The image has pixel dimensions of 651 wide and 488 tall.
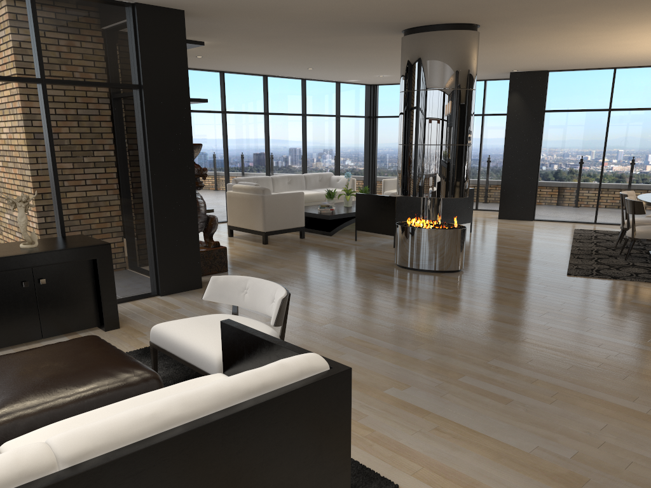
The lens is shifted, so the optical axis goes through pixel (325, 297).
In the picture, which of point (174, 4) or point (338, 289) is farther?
point (338, 289)

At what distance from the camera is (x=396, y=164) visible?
13.1 meters

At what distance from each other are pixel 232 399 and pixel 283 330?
1684 mm

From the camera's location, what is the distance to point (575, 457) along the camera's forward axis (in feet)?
9.35

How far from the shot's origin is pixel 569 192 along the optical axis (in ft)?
34.8

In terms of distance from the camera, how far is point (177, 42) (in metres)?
5.35

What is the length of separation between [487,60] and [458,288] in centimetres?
471

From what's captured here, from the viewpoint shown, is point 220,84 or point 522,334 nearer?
point 522,334

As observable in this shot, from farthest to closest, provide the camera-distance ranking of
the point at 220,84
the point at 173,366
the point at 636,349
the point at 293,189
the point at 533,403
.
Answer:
the point at 293,189
the point at 220,84
the point at 636,349
the point at 173,366
the point at 533,403

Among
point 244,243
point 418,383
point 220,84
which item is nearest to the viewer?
point 418,383

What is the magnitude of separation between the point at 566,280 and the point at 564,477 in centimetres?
416

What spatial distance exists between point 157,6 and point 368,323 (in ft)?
11.4

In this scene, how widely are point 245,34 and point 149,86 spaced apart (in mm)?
1879

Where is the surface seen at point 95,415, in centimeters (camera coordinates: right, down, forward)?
(-91, 46, 221)

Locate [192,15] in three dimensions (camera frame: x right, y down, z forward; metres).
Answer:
(-1.31, -2.80, 5.57)

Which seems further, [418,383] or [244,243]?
[244,243]

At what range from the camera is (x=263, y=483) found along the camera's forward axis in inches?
73.8

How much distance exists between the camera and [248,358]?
8.16ft

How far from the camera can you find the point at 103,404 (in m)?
2.62

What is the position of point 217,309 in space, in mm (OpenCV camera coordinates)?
(-1031, 108, 5338)

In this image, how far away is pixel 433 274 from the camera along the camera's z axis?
6.68 metres

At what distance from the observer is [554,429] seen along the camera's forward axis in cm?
312

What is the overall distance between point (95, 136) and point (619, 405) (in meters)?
4.73
